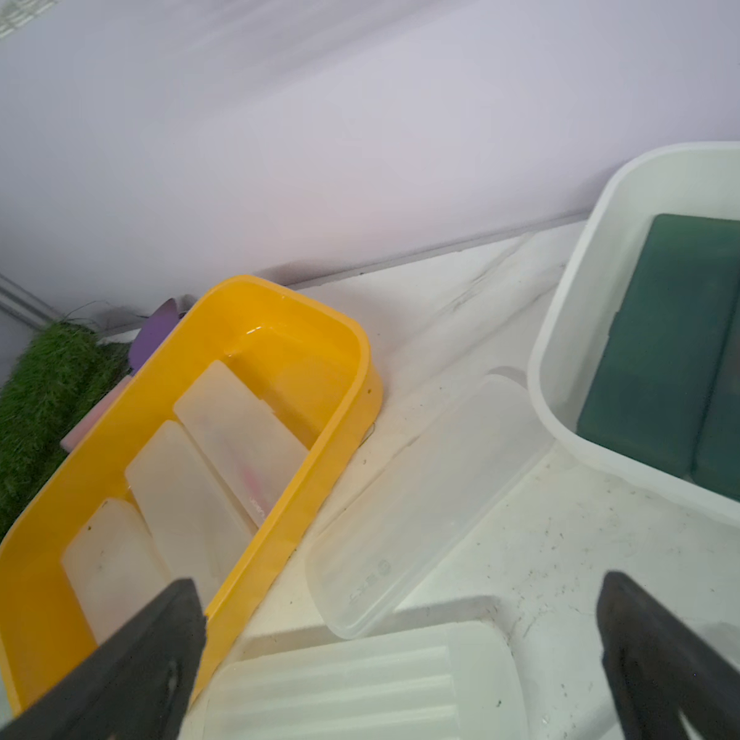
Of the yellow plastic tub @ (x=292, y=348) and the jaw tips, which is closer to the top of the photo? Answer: the yellow plastic tub @ (x=292, y=348)
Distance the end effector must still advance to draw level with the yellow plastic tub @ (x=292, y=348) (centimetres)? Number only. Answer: 35.8
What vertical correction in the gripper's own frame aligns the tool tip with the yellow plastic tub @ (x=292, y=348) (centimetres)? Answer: down: 10.6
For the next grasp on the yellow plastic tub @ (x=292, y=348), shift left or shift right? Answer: left
